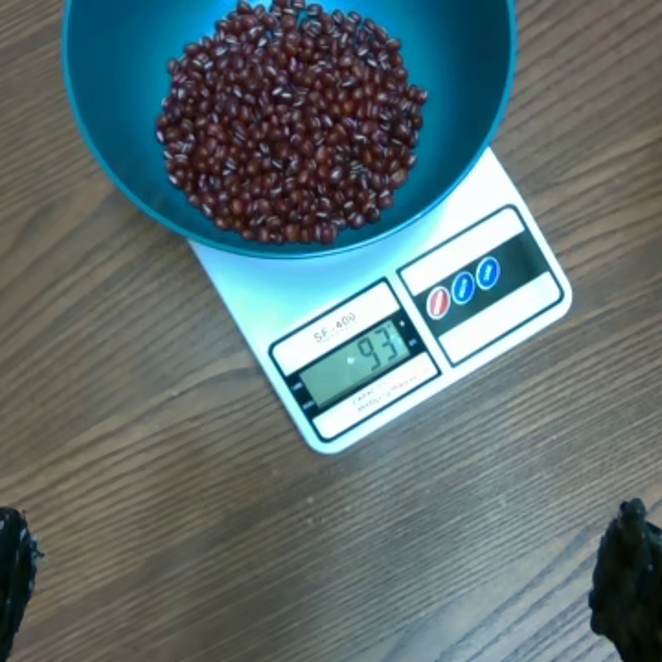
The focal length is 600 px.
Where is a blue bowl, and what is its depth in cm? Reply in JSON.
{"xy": [127, 35], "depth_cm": 25.0}
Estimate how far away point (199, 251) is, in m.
0.292
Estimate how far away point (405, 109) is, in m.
0.275
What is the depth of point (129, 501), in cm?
30.4
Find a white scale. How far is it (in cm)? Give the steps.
Location: (377, 320)
Opposite edges: (256, 354), (522, 200)
Span in the image = sqrt((522 - 256)**2 + (354 - 200)**2) = 307 px
Real span ~ 15.1 cm
Distance from the camera = focal length * real span / span in the image = 600 * 15.1 / 307 = 29.5 cm
